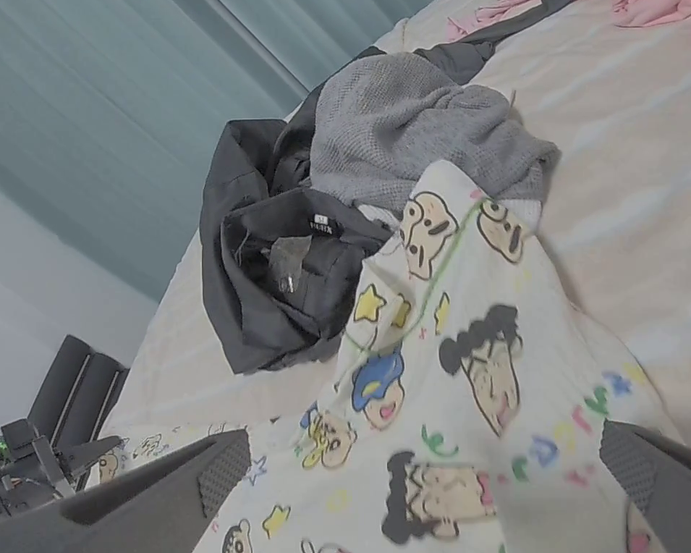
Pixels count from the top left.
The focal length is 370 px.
Operator: Need depth of the spot at pixel (268, 89) from the camera. In cm, please.
Robot: 136
Operator: Quick one: depth of the spot at pixel (270, 44)? In cm, please.
Robot: 123
Operator: Which is nearer to the camera, would you say: the spot at pixel (131, 179) or the spot at pixel (383, 114)?
Robot: spot at pixel (383, 114)
Operator: Given 200 centimetres, is the spot at pixel (103, 36) nearer the camera than that?
Robot: Yep
Operator: Distance from camera to the spot at pixel (190, 488): does it exceed 4 centimetres?
Robot: Yep
Operator: I'd like to know the distance between the spot at pixel (103, 36) and the spot at pixel (270, 44). In cm, please.
Robot: 71
